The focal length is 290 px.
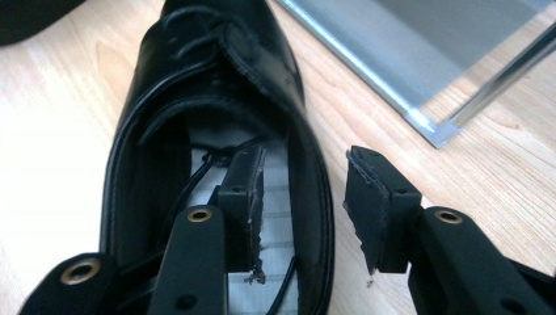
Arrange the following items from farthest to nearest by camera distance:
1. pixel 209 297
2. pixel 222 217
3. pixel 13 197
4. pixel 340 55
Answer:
1. pixel 340 55
2. pixel 13 197
3. pixel 222 217
4. pixel 209 297

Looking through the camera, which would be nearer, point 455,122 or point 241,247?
point 241,247

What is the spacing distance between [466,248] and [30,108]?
0.264 meters

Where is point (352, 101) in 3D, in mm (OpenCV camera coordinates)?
(60, -45, 229)

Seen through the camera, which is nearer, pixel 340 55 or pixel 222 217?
pixel 222 217

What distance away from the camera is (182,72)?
0.111 meters

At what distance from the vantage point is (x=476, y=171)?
0.693 ft

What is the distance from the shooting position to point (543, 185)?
0.211 m

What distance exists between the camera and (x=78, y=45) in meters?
0.229

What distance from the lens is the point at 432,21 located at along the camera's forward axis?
0.902 ft

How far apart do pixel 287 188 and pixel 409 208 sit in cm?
11.9

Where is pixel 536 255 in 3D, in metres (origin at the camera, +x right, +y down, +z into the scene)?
(0.172, 0.065, 0.188)

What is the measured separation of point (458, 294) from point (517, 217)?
20.2 cm

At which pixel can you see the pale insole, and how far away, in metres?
(278, 217), 0.183 metres

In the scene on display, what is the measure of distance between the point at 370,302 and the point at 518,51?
27.2 centimetres

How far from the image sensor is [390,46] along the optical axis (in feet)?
0.841

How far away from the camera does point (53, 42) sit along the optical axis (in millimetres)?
228

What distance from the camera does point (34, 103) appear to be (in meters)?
0.204
